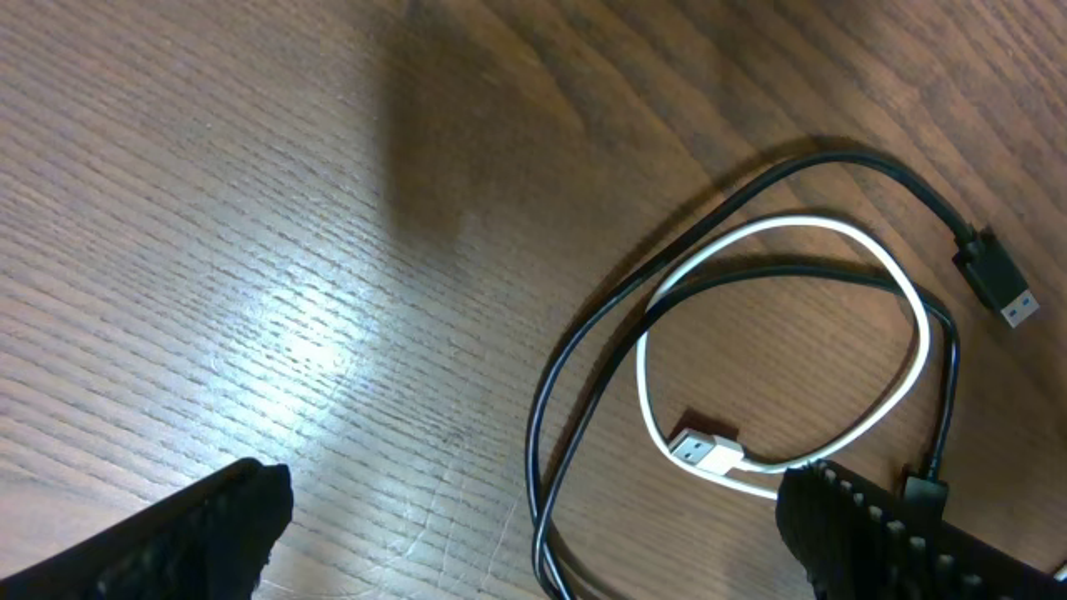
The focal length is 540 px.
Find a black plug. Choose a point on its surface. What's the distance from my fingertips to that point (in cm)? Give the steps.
Where the fingertips would meet: pixel (531, 492), depth ≈ 9.5 cm
Black plug: pixel (997, 279), depth ≈ 19.8 cm
Forward = object depth - fingertip depth = 19.8 - 9.5 = 10.3 cm
Right of the fingertips ≈ 17.1 cm
Down from the fingertips ≈ -4.2 cm
Distance = sqrt(forward^2 + right^2 + down^2) = sqrt(10.3^2 + 17.1^2 + (-4.2)^2) = 20.4 cm
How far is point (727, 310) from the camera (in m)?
0.190
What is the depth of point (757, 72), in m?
0.168
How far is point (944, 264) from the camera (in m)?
0.197
